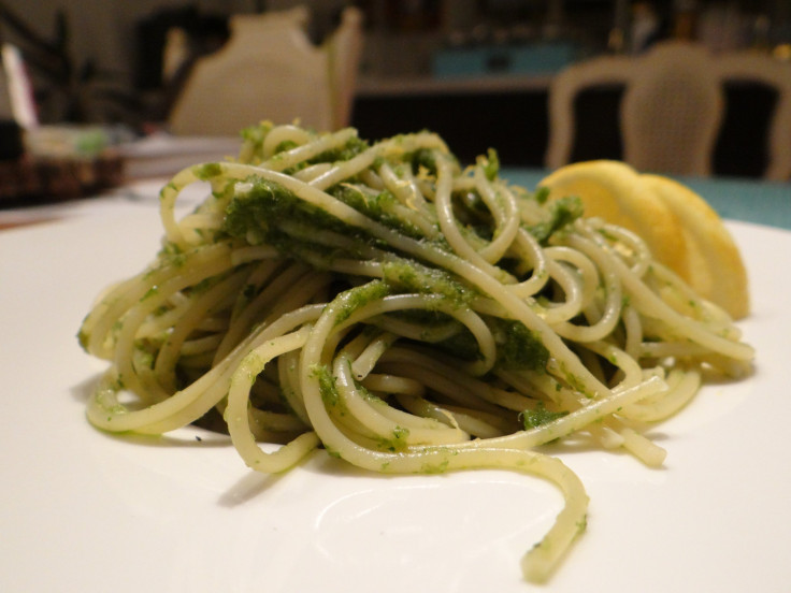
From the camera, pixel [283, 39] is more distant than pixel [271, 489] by 1.6 m.
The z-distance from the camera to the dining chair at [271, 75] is 2.2 m.
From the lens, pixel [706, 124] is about 1.9 m away.
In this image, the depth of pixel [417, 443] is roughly 0.6 m.
